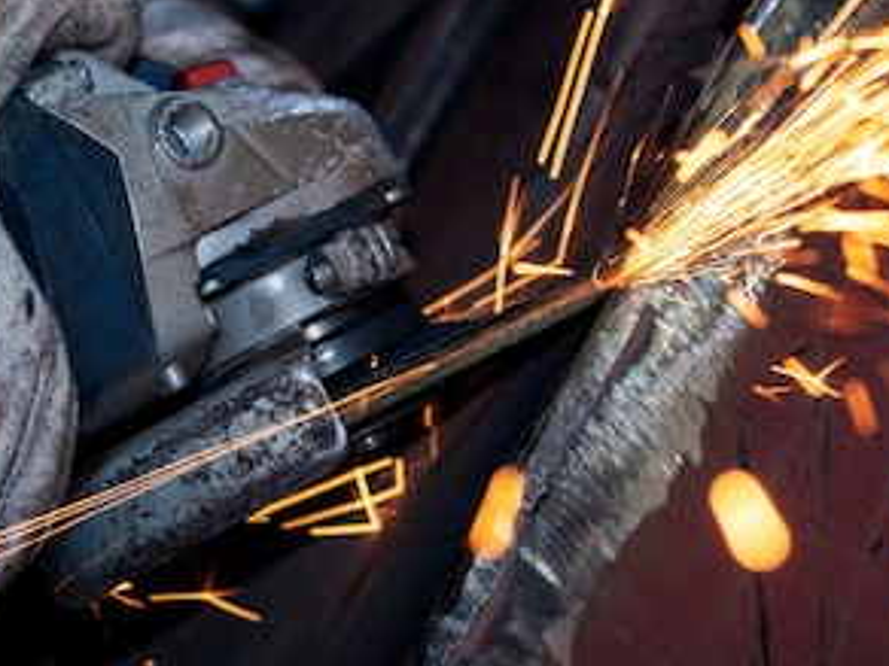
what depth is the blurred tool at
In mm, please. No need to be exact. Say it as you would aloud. three hundred seventy millimetres
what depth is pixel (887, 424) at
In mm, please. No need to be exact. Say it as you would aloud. three hundred twenty-one millimetres
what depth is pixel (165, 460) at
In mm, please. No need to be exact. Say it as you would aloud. three hundred thirty-seven millimetres
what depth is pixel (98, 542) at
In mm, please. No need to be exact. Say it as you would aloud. three hundred forty millimetres
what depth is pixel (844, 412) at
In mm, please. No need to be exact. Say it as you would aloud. three hundred twenty-two millimetres
